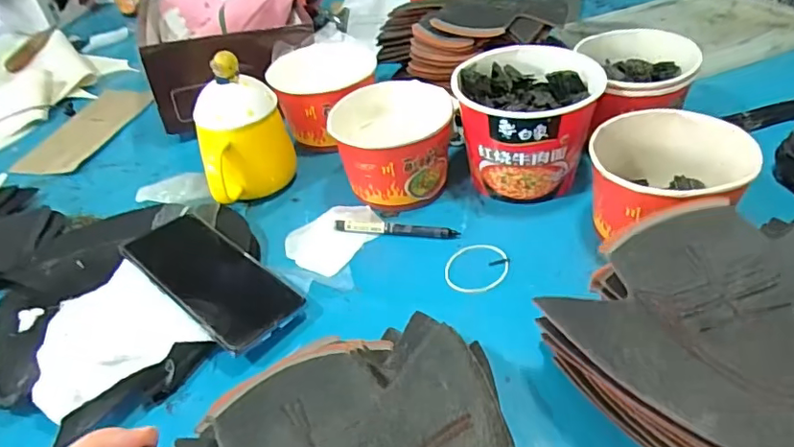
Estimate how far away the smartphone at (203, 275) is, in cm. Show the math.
Edges: (148, 232), (270, 336)
Real span across the line of sight ~ 13.0 cm
Span in the image = sqrt((270 - 148)**2 + (336 - 232)**2) = 160 px
Focal length ~ 550 px
Distance from the camera = focal length * real span / span in the image = 550 * 13.0 / 160 = 44.7 cm
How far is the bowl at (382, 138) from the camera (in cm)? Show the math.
Edges: (391, 80), (391, 212)
Real span across the line of sight ~ 13.0 cm
Span in the image = 212 - 80 = 132 px
Distance from the camera = focal length * real span / span in the image = 550 * 13.0 / 132 = 54.2 cm
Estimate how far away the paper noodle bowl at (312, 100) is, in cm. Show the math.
Edges: (264, 78), (374, 78)
Real span across the line of sight ~ 12.5 cm
Span in the image = 374 - 264 = 110 px
Distance from the camera = focal length * real span / span in the image = 550 * 12.5 / 110 = 62.5 cm
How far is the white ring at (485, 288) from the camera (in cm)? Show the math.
Edges: (444, 268), (509, 268)
Real span across the line of sight ~ 5.5 cm
Span in the image = 509 - 444 = 65 px
Distance from the camera = focal length * real span / span in the image = 550 * 5.5 / 65 = 46.5 cm
